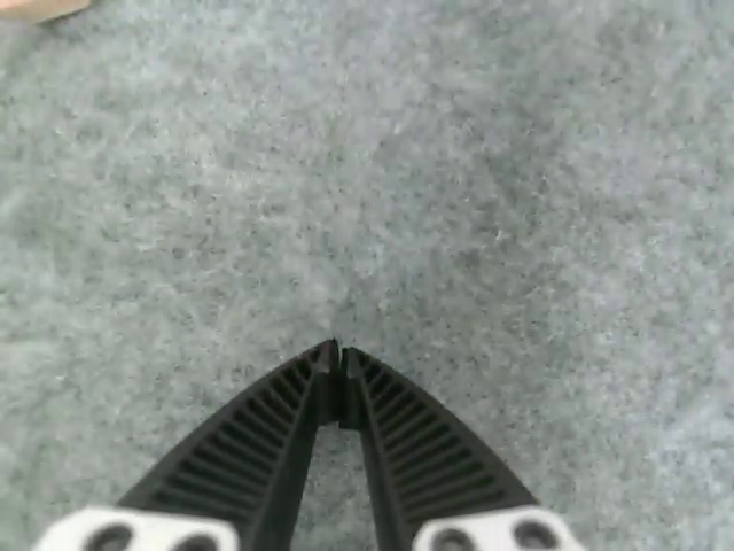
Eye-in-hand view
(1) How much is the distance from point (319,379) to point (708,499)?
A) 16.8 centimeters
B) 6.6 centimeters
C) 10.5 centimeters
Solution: C) 10.5 centimeters
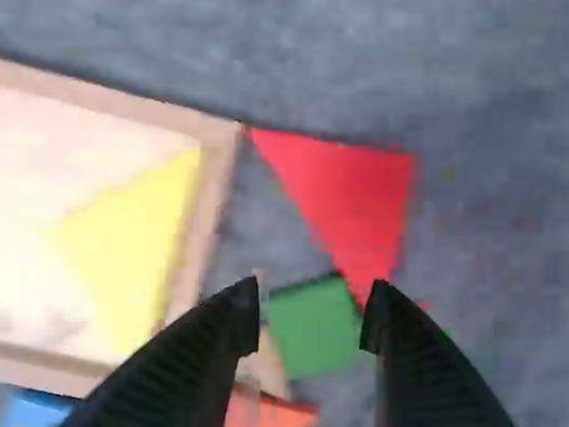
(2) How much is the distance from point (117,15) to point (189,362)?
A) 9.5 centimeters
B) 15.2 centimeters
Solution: B) 15.2 centimeters
